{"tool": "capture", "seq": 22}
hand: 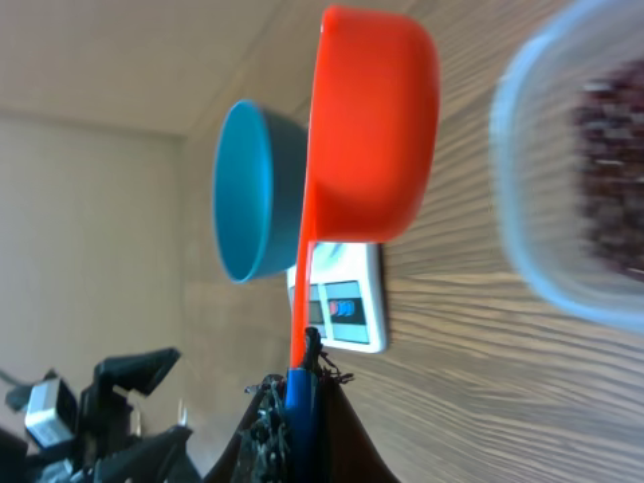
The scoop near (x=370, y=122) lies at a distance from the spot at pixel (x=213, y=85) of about 80cm.
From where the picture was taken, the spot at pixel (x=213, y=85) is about 82cm away.
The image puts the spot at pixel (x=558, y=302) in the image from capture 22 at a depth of 16cm.
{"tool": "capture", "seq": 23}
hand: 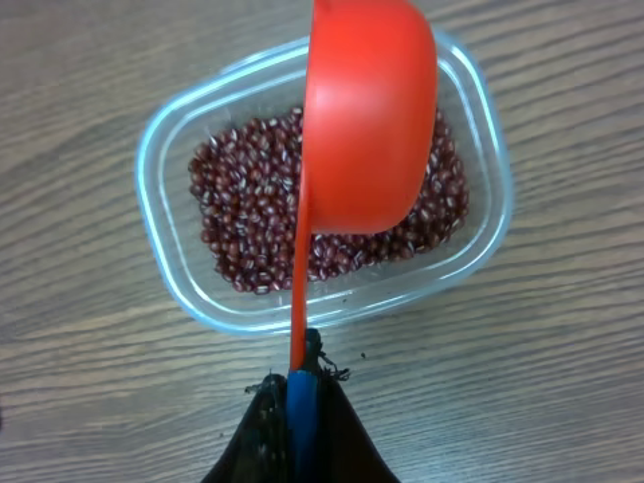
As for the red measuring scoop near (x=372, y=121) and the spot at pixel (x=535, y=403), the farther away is the spot at pixel (x=535, y=403).
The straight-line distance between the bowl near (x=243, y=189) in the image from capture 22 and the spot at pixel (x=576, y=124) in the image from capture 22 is 35cm.
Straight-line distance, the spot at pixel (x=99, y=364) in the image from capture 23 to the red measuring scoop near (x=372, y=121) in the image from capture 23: 27cm.
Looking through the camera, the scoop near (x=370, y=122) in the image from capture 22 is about 9cm away.
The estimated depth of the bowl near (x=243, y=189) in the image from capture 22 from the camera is 48cm.
